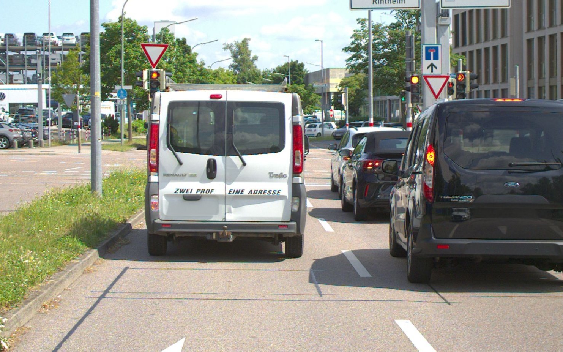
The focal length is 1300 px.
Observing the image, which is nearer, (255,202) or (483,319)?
(483,319)

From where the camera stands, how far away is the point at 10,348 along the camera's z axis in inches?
338

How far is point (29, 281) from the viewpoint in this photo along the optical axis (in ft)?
34.8

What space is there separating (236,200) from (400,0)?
24.4 metres

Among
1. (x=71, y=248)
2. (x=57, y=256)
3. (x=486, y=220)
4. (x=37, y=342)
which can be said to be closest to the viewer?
(x=37, y=342)

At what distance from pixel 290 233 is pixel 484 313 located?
12.7ft

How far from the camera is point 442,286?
13.0 m

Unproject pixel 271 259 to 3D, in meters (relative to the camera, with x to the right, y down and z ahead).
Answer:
(-0.12, 0.98, 15.28)

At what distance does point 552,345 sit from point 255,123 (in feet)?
19.4

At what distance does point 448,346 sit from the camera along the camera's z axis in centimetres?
940

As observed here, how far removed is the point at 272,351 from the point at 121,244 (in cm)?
756

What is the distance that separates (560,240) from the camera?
12.3 metres

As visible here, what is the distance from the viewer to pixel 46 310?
1057cm

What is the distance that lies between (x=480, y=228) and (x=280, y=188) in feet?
10.3

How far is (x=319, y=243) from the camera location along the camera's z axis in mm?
17546

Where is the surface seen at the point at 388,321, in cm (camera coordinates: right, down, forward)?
(87, 118, 1067)

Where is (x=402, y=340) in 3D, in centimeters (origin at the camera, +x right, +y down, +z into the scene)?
(89, 120, 967)

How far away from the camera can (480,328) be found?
1041cm

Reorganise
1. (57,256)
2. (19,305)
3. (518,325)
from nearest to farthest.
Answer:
1. (19,305)
2. (518,325)
3. (57,256)

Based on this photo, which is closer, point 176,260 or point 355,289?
point 355,289

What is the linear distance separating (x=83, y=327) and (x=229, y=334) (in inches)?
45.7

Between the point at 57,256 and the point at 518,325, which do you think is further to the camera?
the point at 57,256

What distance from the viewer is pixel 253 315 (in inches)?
424
